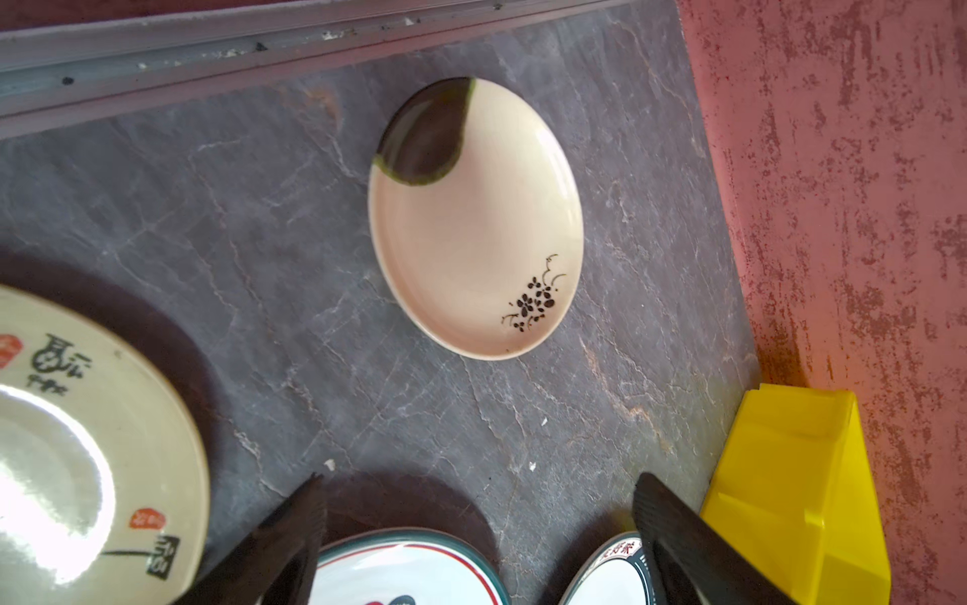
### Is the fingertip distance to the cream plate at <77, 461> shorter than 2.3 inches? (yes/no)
no

